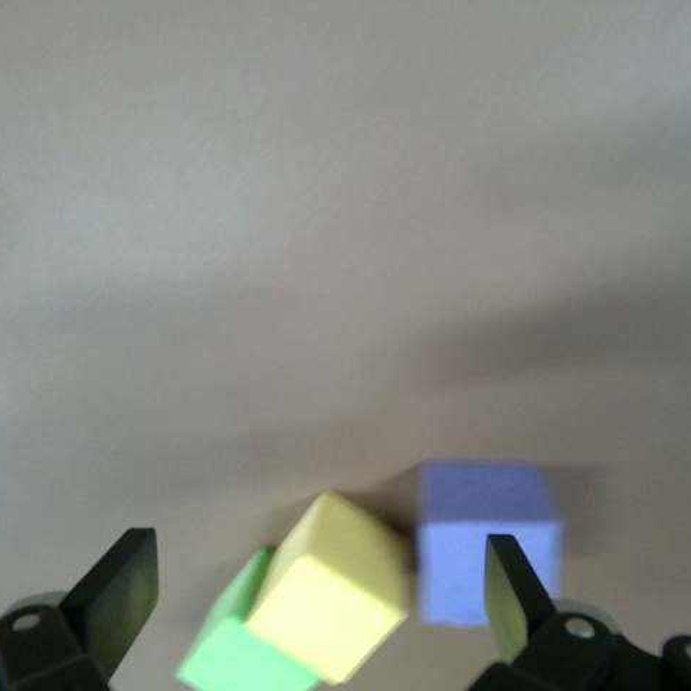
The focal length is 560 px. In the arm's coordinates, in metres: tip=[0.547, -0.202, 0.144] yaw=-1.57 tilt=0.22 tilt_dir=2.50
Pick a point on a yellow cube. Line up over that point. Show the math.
Yellow cube: at (334, 596)
Where the gripper would land: (375, 392)
Error right in the picture ≈ -0.015 m
Error up in the picture ≈ -0.084 m
Picture right, in the arm's axes = (cos(yaw), sin(yaw)) = (cos(-1.57), sin(-1.57)) = (0.001, -1.000)
Picture up, in the arm's axes = (-sin(yaw), cos(yaw)) = (1.000, 0.001)
Move = error right * picture right + error up * picture up = -0.015 * (0.001, -1.000) + (-0.084) * (1.000, 0.001) = (-0.084, 0.015) m
Target = tip + move = (0.547, -0.202) + (-0.084, 0.015) = (0.463, -0.187) m
Distance to move = sqrt((-0.084)^2 + 0.015^2) = 0.085 m
Lined up to begin with (within 0.02 m)? 0.085 >= 0.02, so no
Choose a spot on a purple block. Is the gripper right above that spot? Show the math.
Purple block: at (472, 500)
Where the gripper would land: (375, 392)
Error right in the picture ≈ 0.052 m
Error up in the picture ≈ -0.041 m
Picture right, in the arm's axes = (cos(yaw), sin(yaw)) = (cos(-1.57), sin(-1.57)) = (0.001, -1.000)
Picture up, in the arm's axes = (-sin(yaw), cos(yaw)) = (1.000, 0.001)
Move = error right * picture right + error up * picture up = 0.052 * (0.001, -1.000) + (-0.041) * (1.000, 0.001) = (-0.041, -0.052) m
Target = tip + move = (0.547, -0.202) + (-0.041, -0.052) = (0.506, -0.254) m
Distance to move = sqrt((-0.041)^2 + (-0.052)^2) = 0.066 m
Lined up (within 0.02 m)? 0.066 >= 0.02, so no
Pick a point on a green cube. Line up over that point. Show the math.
Green cube: at (226, 661)
Where the gripper would land: (375, 392)
Error right in the picture ≈ -0.078 m
Error up in the picture ≈ -0.138 m
Picture right, in the arm's axes = (cos(yaw), sin(yaw)) = (cos(-1.57), sin(-1.57)) = (0.001, -1.000)
Picture up, in the arm's axes = (-sin(yaw), cos(yaw)) = (1.000, 0.001)
Move = error right * picture right + error up * picture up = -0.078 * (0.001, -1.000) + (-0.138) * (1.000, 0.001) = (-0.138, 0.078) m
Target = tip + move = (0.547, -0.202) + (-0.138, 0.078) = (0.409, -0.124) m
Distance to move = sqrt((-0.138)^2 + 0.078^2) = 0.159 m
Lined up to begin with (within 0.02 m)? 0.159 >= 0.02, so no
